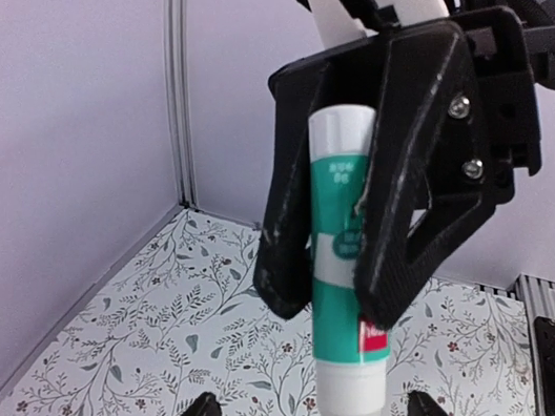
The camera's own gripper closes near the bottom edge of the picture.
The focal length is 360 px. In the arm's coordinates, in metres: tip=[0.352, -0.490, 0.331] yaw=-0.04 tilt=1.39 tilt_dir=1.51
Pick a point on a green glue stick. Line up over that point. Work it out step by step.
Green glue stick: at (350, 348)
Where the gripper would land: (314, 409)
Gap right in the image ≈ 0.005 m
Gap up in the image ≈ 0.001 m
Image right, in the arm's axes = (cos(yaw), sin(yaw)) = (cos(-0.04), sin(-0.04)) = (0.999, -0.040)
Image up, in the arm's axes = (-sin(yaw), cos(yaw)) = (0.040, 0.999)
Move = gap right × image right + gap up × image up = 0.005 × (0.999, -0.040) + 0.001 × (0.040, 0.999) = (0.005, 0.001) m
Target = tip + move = (0.352, -0.490) + (0.005, 0.001) = (0.357, -0.489) m
Distance to move = √(0.005² + 0.001²) = 0.005 m
Already lined up (within 0.02 m)? 0.005 < 0.02, so yes
